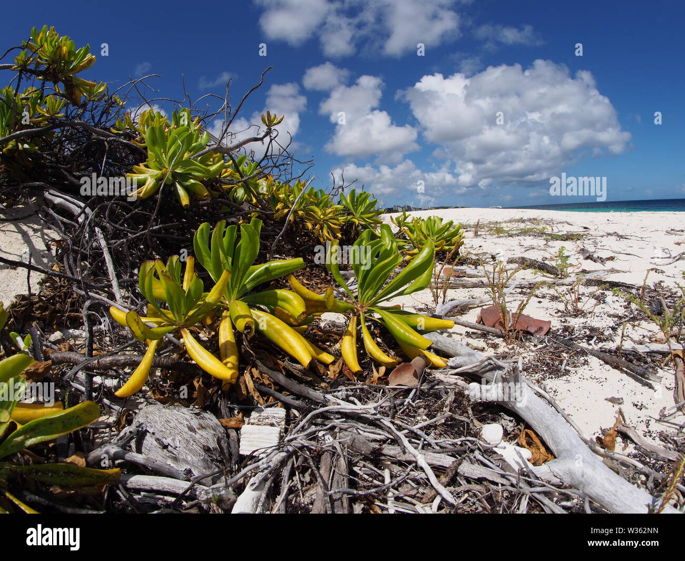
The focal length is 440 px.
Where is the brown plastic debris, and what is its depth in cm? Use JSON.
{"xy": [520, 325], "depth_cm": 92.5}
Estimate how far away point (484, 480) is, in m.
0.552
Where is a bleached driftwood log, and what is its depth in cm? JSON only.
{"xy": [555, 435], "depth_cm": 59.1}
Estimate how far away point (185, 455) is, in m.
0.570
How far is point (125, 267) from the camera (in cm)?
96.9
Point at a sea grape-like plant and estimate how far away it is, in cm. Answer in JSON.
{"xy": [257, 302], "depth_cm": 74.1}
